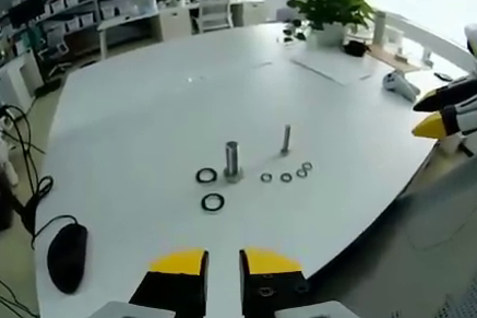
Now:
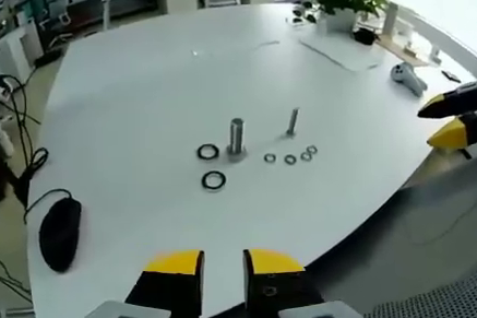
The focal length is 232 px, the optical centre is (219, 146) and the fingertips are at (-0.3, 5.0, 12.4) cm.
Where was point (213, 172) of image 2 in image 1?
[212, 195]
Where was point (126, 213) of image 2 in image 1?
[130, 236]
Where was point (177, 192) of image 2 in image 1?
[178, 215]
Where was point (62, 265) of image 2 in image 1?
[70, 286]
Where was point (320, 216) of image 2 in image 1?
[318, 231]
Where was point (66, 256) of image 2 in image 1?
[73, 277]
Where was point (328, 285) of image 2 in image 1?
[329, 296]
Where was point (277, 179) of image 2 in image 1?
[274, 197]
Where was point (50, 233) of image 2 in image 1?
[58, 256]
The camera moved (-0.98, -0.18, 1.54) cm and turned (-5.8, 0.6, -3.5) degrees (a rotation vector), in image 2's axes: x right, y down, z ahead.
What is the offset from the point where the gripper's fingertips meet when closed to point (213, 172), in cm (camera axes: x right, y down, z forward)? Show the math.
In image 1: (212, 195)
Lens distortion: small
With the camera's turn undone = (212, 195) rotated by (5.8, -0.6, 3.5) degrees = (207, 170)
Shift in x = 207 - 213 = -6 px, too small to triangulate
Depth ≈ 34.5 cm
Right of the camera = (x - centre x) * depth / focal length = (213 - 219) * 34.5 / 232 = -0.9 cm
Down from the camera = (y - centre y) * depth / focal length = (172 - 146) * 34.5 / 232 = 3.9 cm
Offset = (right, down, depth) - fingertips = (-0.9, 3.9, 34.5) - (-0.3, 5.0, 12.4) = (-0.6, -1.1, 22.1) cm
Would closing now pinch that exact spot? no
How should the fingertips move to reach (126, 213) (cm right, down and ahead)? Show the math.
In image 1: (130, 236)
Lens distortion: too large to triangulate
Depth ≈ 29.8 cm
Right of the camera ≈ -13.2 cm
Down from the camera ≈ 9.4 cm
Offset = (right, down, depth) - fingertips = (-13.2, 9.4, 29.8) - (-0.3, 5.0, 12.4) = (-12.9, 4.4, 17.4) cm
Would closing now pinch that exact spot? no
